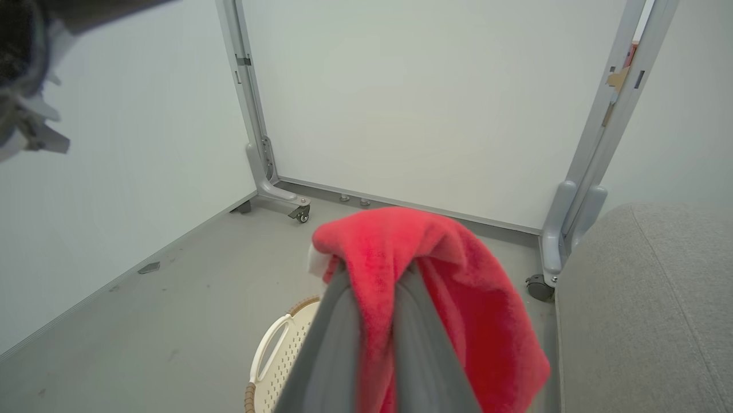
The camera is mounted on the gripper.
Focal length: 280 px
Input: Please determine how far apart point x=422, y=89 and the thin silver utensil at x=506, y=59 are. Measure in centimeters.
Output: Can't see any thin silver utensil
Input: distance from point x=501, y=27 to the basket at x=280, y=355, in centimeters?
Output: 79.3
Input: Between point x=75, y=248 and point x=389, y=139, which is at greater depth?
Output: point x=389, y=139
